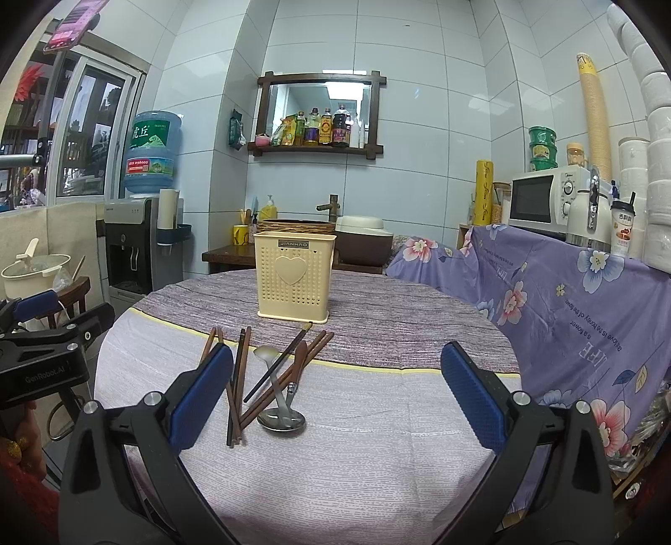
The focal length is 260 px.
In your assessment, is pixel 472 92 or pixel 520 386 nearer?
pixel 520 386

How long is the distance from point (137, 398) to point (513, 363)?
1.712 feet

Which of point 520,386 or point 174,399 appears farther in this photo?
point 520,386

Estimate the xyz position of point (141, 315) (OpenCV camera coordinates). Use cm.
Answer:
(-38.2, 8.7, 39.5)

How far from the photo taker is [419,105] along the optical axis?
1.236 m

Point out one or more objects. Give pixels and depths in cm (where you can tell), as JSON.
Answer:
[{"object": "floral cloth", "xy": [565, 305]}, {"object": "round table", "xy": [377, 452], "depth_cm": 18.7}, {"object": "microwave", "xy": [545, 201], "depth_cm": 70.7}, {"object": "cream perforated utensil holder", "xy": [294, 276], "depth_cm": 44.1}]

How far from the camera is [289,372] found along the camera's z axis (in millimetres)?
305

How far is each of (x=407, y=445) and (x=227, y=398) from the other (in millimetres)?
194

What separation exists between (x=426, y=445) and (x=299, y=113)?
1.504m

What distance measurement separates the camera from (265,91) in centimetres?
125.2

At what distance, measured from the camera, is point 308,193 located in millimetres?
1410

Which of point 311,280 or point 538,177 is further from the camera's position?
point 538,177

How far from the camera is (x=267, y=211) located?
1.373m

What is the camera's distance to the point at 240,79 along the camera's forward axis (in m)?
1.045

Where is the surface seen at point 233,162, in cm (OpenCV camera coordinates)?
(-54.9, -58.4, 121.9)

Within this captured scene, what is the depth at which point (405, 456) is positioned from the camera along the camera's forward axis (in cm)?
18.1

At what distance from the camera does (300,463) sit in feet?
0.565

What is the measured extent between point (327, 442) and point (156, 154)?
1197mm
